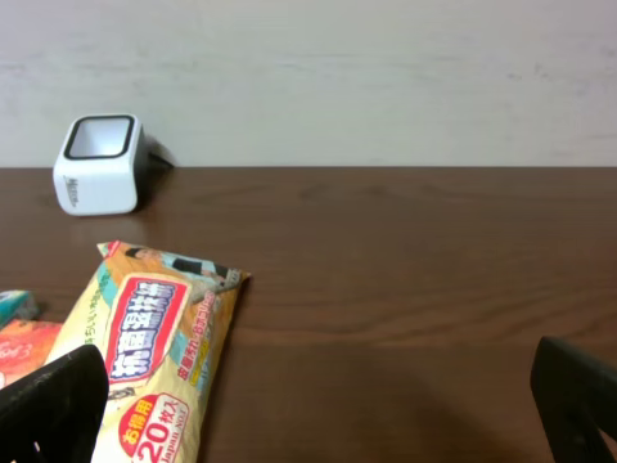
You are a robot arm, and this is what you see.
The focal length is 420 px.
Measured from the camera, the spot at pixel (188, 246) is 43.7 cm away.
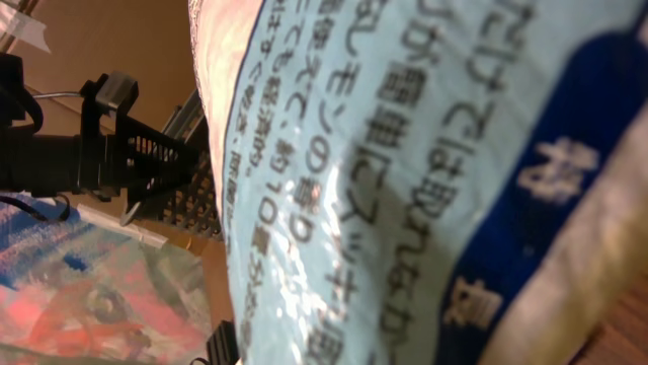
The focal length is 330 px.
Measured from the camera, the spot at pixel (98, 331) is 94.9 cm away.
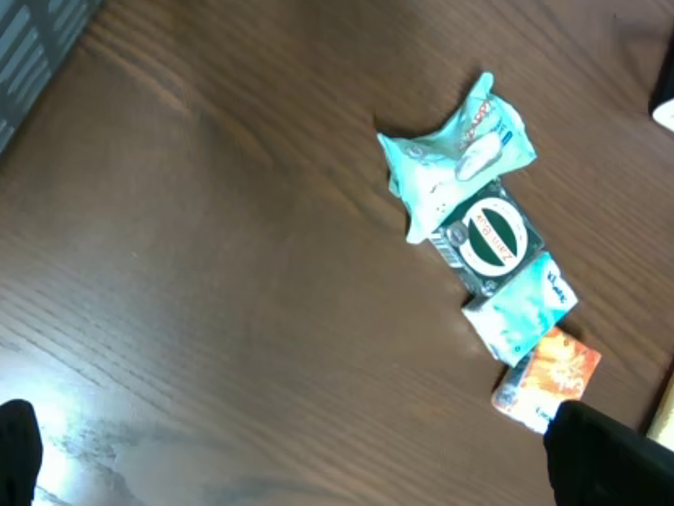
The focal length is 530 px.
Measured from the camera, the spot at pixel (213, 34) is 34.5 cm away.
